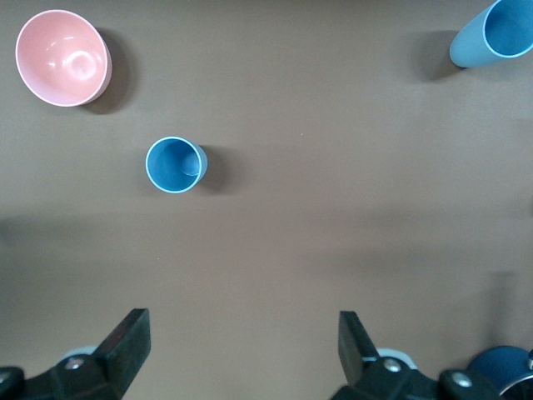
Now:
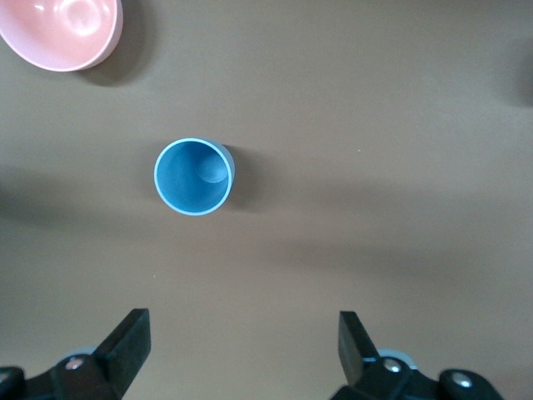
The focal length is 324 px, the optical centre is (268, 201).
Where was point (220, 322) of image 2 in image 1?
[216, 291]
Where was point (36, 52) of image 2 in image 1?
[52, 95]
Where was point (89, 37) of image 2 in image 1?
[89, 80]
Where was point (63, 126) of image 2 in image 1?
[75, 149]
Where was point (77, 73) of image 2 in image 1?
[83, 107]
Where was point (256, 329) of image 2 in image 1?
[246, 293]
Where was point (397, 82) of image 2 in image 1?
[320, 79]
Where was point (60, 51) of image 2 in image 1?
[69, 93]
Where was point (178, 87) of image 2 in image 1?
[158, 107]
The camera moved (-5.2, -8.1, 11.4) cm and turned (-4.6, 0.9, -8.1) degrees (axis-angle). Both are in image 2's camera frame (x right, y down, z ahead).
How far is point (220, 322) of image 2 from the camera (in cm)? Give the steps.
Same point in image 1: (216, 291)
Lens distortion: small
Corrected for the turn = (216, 291) rotated by (4.6, -0.9, 8.1) degrees = (202, 255)
Parallax in y = 255 − 322 = -67 px
Pixels from centre = 255 − 201 = 54 px
Depth = (focal length × move down − pixels from centre × move ahead) / parallax = (324 × (-8.1) − 54 × 11.4) / (-67) = (-2624.4 − 615.6) / (-67) = -3240 / (-67) = 48.4 cm
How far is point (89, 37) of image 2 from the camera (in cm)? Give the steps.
Same point in image 1: (89, 80)
Lens distortion: small
Corrected for the turn = (89, 80) rotated by (4.6, -0.9, 8.1) degrees = (97, 22)
Parallax in y = 22 − 37 = -15 px
Pixels from centre = 22 − 201 = -179 px
Depth = (focal length × move down − pixels from centre × move ahead) / parallax = (324 × (-8.1) − (-179) × 11.4) / (-15) = (-2624.4 − (-2040.6)) / (-15) = -583.8 / (-15) = 38.9 cm
